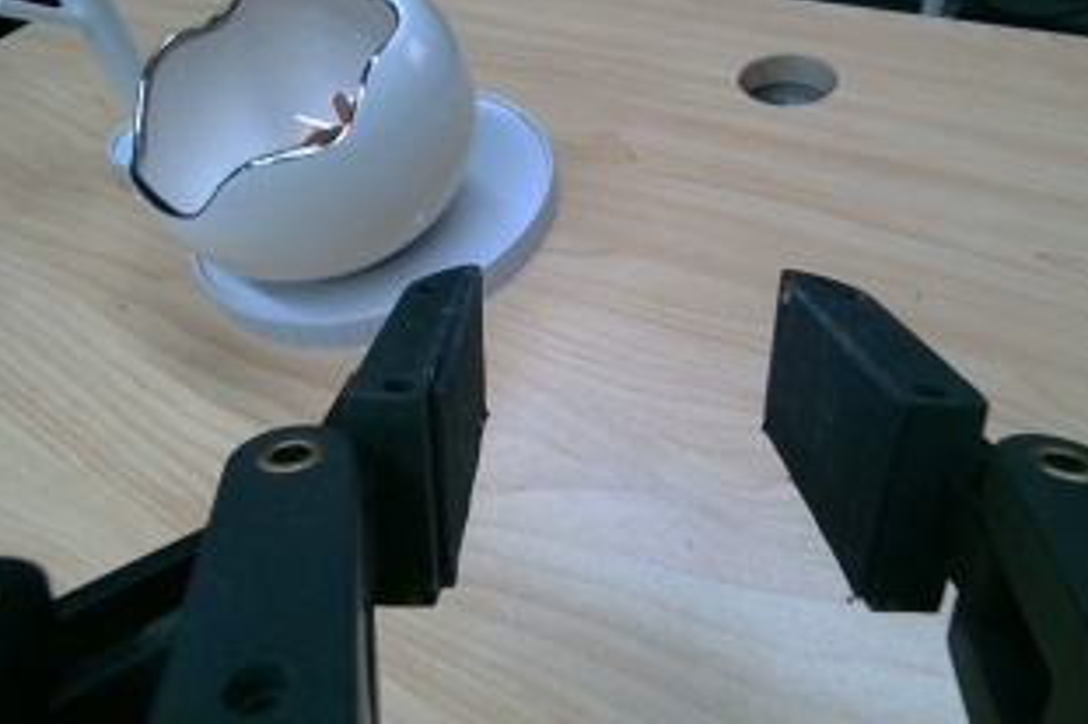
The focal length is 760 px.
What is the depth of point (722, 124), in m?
0.37
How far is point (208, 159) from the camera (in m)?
0.33
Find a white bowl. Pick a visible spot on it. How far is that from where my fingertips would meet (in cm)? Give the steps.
Where the fingertips would meet: at (625, 362), depth ≈ 11.2 cm
White bowl: at (292, 208), depth ≈ 24.9 cm
Forward = object depth − fingertip depth = 24.9 − 11.2 = 13.7 cm
Right of the fingertips ≈ -9.8 cm
Down from the fingertips ≈ -4.1 cm
Total distance = √(forward² + right² + down²) = √(13.7² + (-9.8)² + (-4.1)²) = 17.3 cm
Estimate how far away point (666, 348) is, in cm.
28.3
